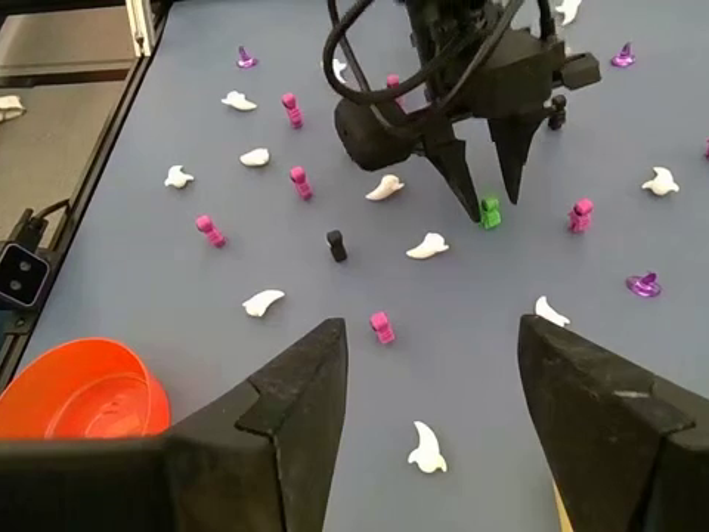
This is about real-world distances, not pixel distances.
Input: How far is the point at column 141, row 40 located from the point at column 594, row 215?
Output: 0.55 meters.
Input: How far is the point at column 90, row 429 from me, looking through this camera?
Output: 0.37 meters.
Input: I need the actual distance from the point at column 395, row 337 to the point at column 437, row 254, not the on-screen one.
Output: 0.08 meters.
Input: Give me the direct distance from the point at column 491, row 256 to the point at column 90, row 429.
Output: 0.33 meters.
Input: The point at column 141, row 40 is less than 0.42 meters from camera, true?
Output: No.
Input: Determine whether the point at column 594, row 215 is positioned at a distance of less than 0.2 meters from the camera.
Output: No.
